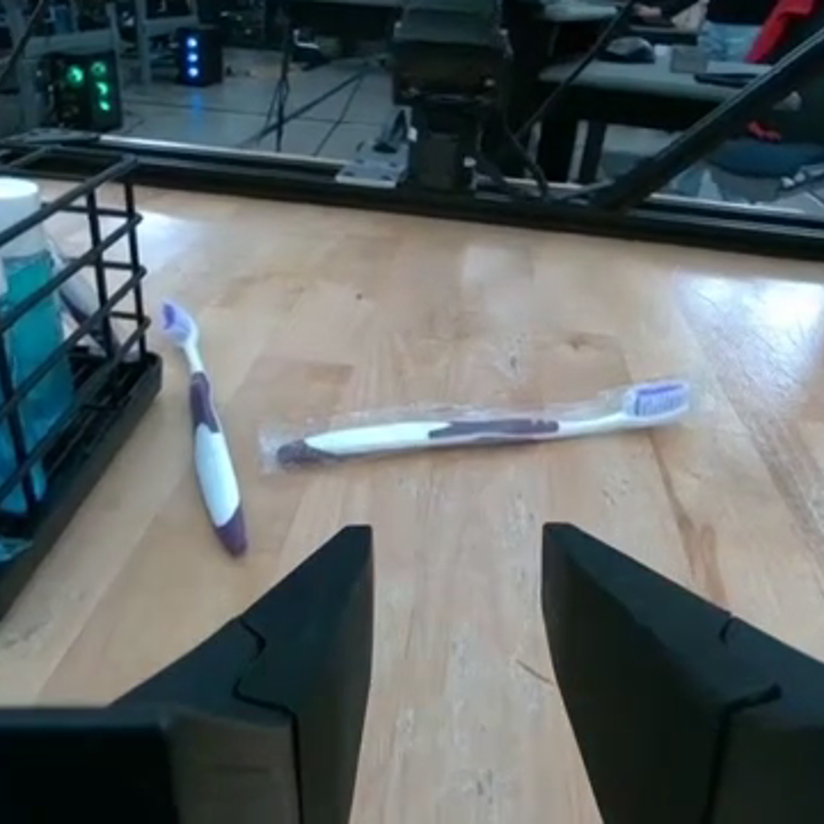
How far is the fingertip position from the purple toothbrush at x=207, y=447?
19.3 cm

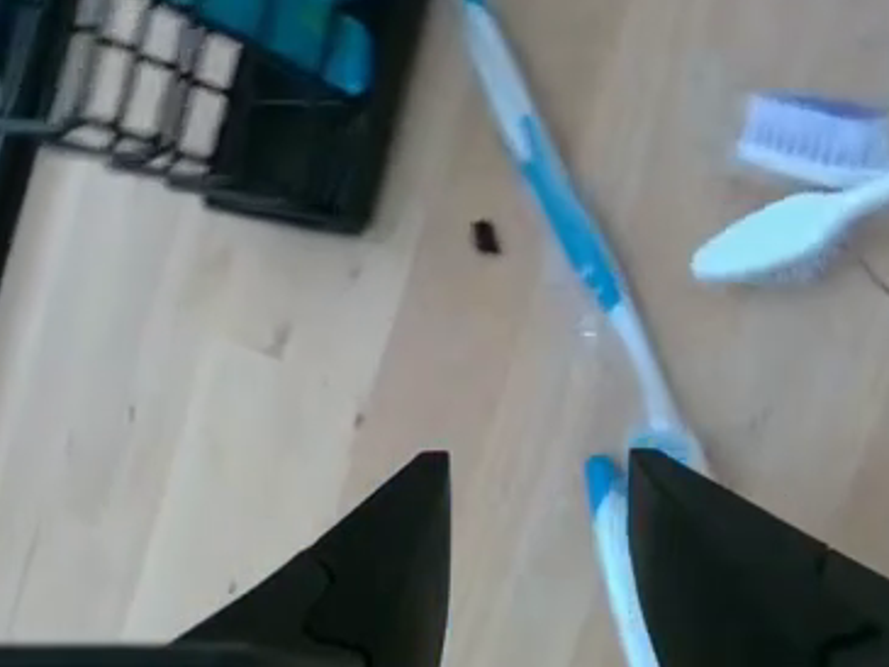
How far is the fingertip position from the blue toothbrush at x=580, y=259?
10.8 cm

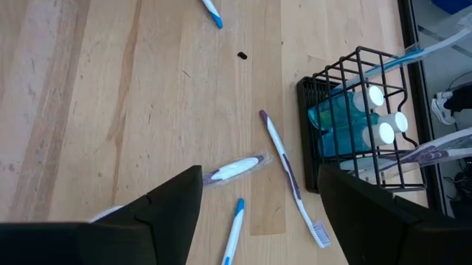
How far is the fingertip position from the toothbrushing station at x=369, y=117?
17.2 cm

